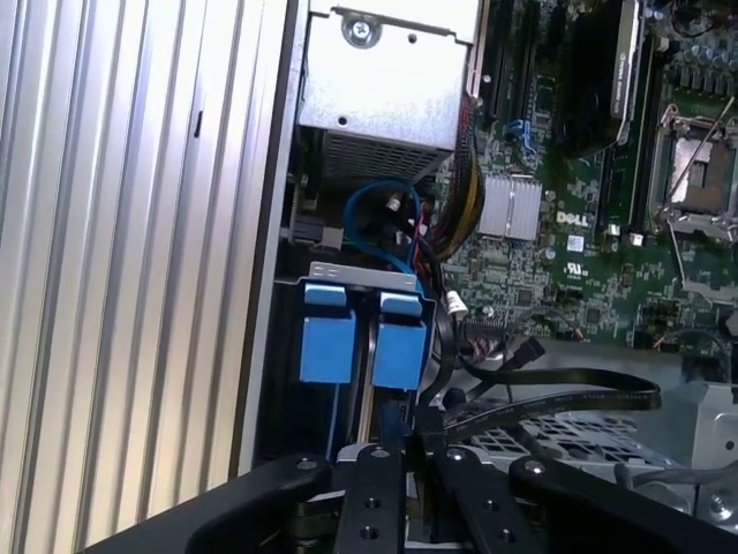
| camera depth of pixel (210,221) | 33.0 centimetres |
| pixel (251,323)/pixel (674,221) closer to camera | pixel (251,323) |
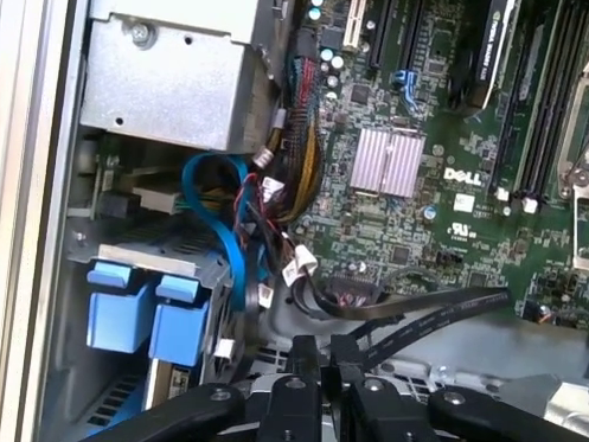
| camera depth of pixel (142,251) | 20.7 centimetres |
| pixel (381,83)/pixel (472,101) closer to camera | pixel (472,101) |
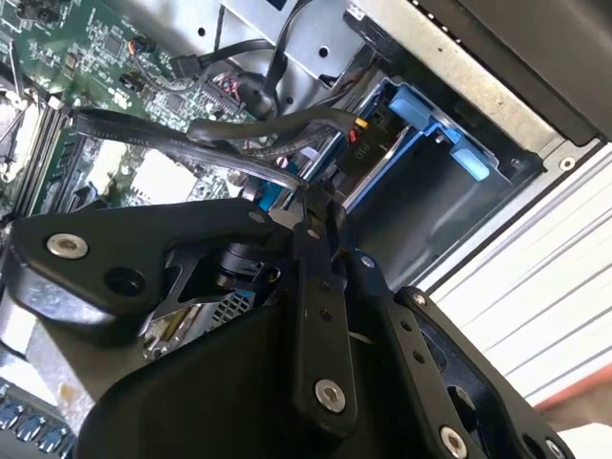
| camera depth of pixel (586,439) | 51.4 centimetres |
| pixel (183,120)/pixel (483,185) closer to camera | pixel (483,185) |
